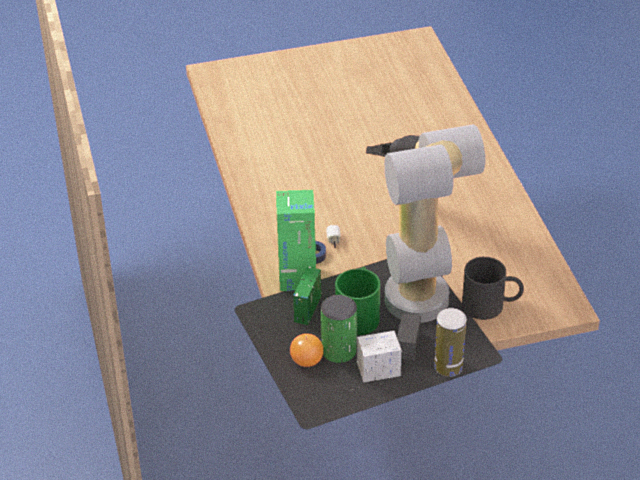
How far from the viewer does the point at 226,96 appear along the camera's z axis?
3.425 metres

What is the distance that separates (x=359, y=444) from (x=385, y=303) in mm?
668

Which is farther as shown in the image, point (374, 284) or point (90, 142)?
point (90, 142)

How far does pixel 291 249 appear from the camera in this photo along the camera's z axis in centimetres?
286.3

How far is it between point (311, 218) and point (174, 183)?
56.38 inches

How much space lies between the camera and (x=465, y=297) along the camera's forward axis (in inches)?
112.70

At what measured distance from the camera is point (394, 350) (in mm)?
2715

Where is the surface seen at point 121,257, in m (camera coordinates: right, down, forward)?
(-0.531, 0.047, 3.955)

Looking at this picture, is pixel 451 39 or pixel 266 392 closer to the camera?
pixel 266 392

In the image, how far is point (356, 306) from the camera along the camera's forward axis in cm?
273.4

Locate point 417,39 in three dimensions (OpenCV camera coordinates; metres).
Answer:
(0.237, -0.487, 3.589)

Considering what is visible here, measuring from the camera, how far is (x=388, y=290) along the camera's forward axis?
2.885 m

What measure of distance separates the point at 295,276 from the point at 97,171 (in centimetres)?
146.6

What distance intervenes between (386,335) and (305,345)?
0.498 feet

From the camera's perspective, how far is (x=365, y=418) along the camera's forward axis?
3.523m

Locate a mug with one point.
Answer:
[362, 296]

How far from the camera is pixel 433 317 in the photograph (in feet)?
9.393

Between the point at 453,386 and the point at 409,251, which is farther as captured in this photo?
the point at 453,386
